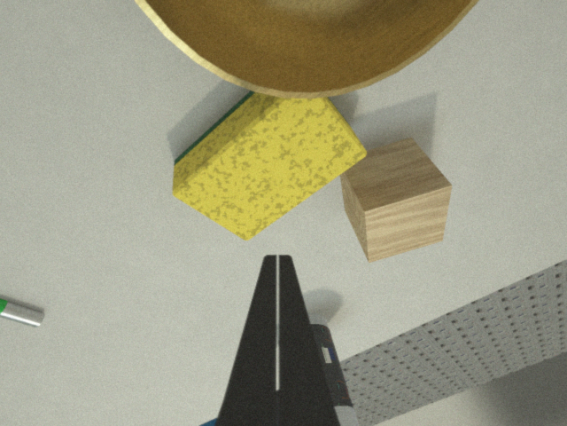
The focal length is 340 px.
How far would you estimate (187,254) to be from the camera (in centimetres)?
31.1

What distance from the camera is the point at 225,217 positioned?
23.8cm

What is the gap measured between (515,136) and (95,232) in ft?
1.16

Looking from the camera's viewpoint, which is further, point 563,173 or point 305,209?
point 563,173

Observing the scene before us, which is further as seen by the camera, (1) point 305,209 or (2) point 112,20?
(1) point 305,209

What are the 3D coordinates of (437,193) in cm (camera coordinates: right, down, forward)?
(10.2, -1.3, 22.8)

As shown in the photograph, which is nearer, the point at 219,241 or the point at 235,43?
the point at 235,43

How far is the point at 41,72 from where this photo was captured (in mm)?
188

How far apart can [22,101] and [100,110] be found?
40mm

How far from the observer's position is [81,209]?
255mm

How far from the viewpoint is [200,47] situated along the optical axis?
5.75 inches

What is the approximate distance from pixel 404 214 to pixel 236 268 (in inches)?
6.82

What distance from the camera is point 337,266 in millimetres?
369

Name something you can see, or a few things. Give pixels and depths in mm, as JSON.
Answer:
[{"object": "block", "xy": [395, 200], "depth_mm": 228}, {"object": "sponge", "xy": [264, 161], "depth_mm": 212}, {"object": "battery", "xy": [20, 313], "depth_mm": 308}]

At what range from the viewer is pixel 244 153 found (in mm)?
205

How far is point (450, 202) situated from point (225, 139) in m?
0.24

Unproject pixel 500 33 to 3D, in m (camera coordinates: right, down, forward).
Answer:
(0.140, -0.116, 0.223)

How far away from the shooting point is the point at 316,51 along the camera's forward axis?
0.18 meters
